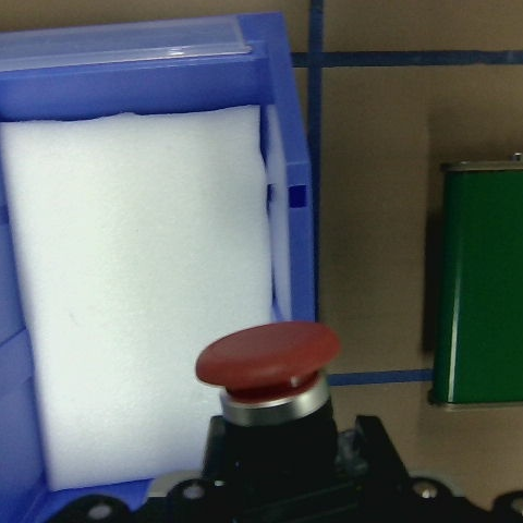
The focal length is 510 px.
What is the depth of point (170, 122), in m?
0.317
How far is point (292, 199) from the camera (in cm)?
25.1
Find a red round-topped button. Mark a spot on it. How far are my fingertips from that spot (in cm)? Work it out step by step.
Where the fingertips would meet: pixel (302, 444), depth ≈ 16.0 cm
Red round-topped button: pixel (274, 359), depth ≈ 14.7 cm
Forward = object depth - fingertip depth = 14.7 - 16.0 = -1.3 cm
Right of the fingertips ≈ -0.9 cm
Down from the fingertips ≈ -3.0 cm
Distance = √(forward² + right² + down²) = √((-1.3)² + (-0.9)² + (-3.0)²) = 3.4 cm
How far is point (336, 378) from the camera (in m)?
0.398
